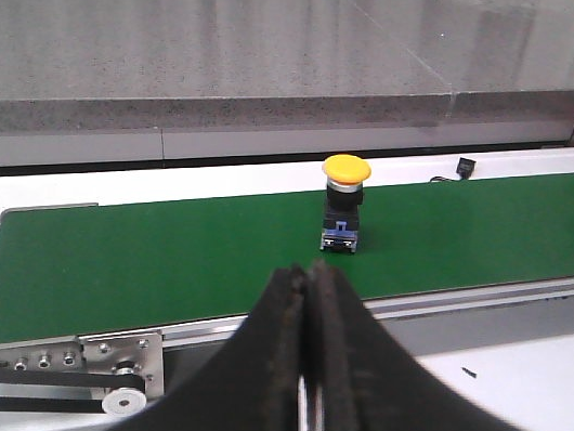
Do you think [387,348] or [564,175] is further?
[564,175]

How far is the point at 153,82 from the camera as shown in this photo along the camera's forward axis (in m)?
0.643

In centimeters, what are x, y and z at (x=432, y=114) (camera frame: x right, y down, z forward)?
(19.2, -13.3, 68.8)

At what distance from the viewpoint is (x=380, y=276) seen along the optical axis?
1.376 ft

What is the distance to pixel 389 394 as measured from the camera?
0.071m

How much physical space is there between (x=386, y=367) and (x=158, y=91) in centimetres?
59.3

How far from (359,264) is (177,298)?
144mm

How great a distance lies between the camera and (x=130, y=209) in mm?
477

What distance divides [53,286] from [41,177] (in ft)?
0.930

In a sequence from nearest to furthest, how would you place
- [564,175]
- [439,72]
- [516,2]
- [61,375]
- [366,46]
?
[61,375], [564,175], [439,72], [366,46], [516,2]

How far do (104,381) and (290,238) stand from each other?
17.8 cm

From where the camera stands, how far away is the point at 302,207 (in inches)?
19.46

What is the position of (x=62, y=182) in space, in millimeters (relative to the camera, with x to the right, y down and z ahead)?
(-260, -39, 628)

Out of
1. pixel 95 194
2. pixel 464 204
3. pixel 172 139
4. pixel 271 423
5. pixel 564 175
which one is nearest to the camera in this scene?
pixel 271 423

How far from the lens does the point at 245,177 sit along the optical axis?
2.168ft

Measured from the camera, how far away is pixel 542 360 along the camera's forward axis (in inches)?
17.70

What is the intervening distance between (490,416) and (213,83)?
2.053 ft

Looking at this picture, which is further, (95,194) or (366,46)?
(366,46)

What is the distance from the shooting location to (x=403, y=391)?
7.2 cm

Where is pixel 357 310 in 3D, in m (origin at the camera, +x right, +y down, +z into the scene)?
(0.013, 0.017, 0.097)

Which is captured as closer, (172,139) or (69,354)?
(69,354)

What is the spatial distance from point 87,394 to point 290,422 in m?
0.336

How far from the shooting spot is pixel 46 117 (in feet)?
1.960
